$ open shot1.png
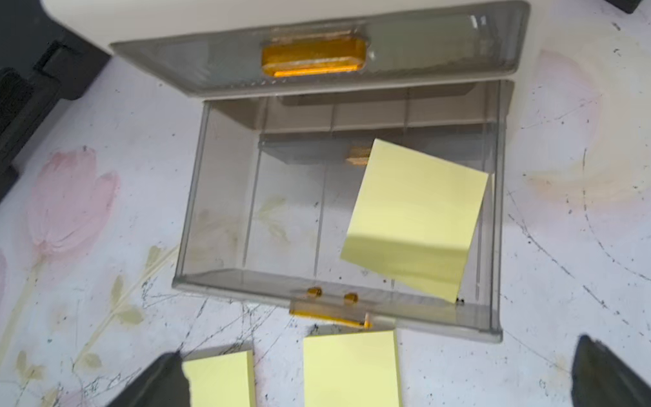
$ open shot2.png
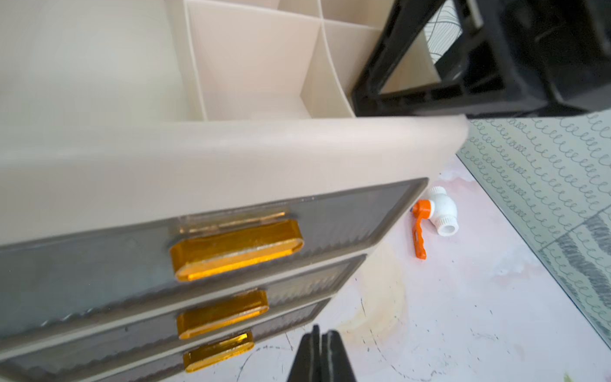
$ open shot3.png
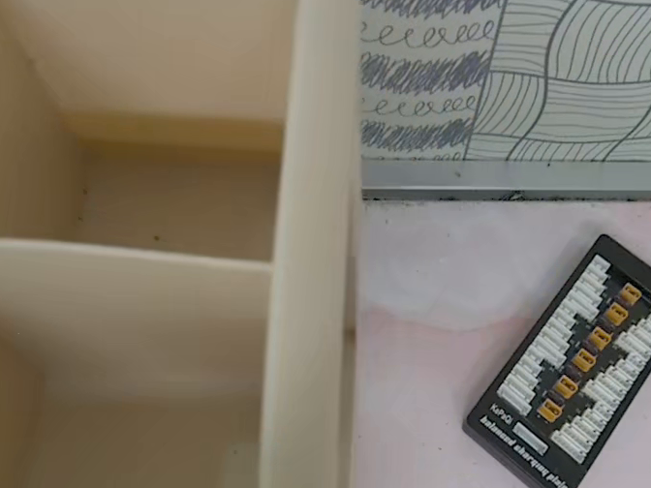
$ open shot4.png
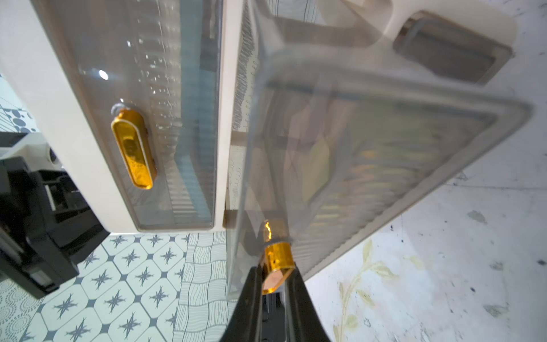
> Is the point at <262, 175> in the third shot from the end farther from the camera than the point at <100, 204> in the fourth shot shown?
no
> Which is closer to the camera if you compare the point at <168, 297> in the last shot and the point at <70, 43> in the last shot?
point at <70, 43> in the last shot
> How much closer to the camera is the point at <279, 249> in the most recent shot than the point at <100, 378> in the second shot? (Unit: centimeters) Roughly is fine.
10
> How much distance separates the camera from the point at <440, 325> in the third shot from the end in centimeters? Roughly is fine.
35
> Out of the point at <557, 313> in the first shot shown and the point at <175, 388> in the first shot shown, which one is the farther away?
point at <557, 313> in the first shot shown
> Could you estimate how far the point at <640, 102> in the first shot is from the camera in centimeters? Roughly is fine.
32
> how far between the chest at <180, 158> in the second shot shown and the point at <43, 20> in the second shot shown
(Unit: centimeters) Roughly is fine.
12
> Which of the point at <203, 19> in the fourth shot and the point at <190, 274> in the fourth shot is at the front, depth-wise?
point at <203, 19> in the fourth shot
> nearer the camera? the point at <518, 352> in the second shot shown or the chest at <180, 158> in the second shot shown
chest at <180, 158> in the second shot shown
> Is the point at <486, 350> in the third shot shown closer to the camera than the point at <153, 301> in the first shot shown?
yes
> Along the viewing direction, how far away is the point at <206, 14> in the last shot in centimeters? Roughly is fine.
9
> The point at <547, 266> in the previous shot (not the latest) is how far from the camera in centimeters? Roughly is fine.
40
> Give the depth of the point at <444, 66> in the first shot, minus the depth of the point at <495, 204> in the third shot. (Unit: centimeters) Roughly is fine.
-22
